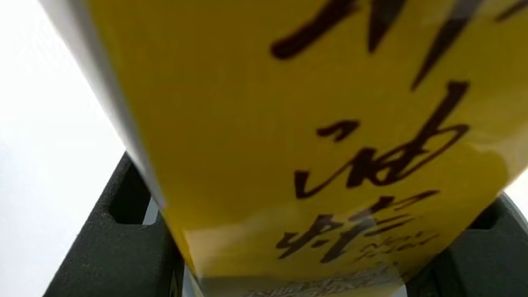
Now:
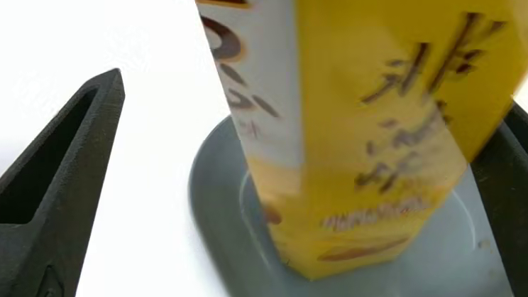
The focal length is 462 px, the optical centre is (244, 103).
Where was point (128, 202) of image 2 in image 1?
[24, 239]
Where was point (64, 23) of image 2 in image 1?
out of view
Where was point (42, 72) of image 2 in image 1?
out of view
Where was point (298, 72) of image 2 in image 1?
moved
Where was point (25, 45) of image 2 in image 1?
out of view
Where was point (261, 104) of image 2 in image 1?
moved
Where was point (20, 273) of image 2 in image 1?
on the gripper
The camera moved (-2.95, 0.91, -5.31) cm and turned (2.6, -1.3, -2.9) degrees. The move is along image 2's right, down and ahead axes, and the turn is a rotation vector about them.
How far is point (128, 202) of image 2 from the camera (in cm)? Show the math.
Match in image 1: (24, 239)
Lens distortion: small
With the camera's turn undone = (24, 239) rotated by (-2.6, 1.3, 2.9) degrees = (27, 249)
Parallax in x = 27 - 128 = -101 px
Pixels from centre = 27 - 244 = -217 px
Depth = (focal length × move right - pixels from centre × move ahead) / parallax = (462 × (-2.95) - (-217) × (-5.31)) / (-101) = (-1362.9 - 1152.27) / (-101) = -2515.17 / (-101) = 24.9 cm
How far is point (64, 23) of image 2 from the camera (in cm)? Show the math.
Match in image 1: out of view, so can't triangulate
Depth by eye ≈ 32.4 cm
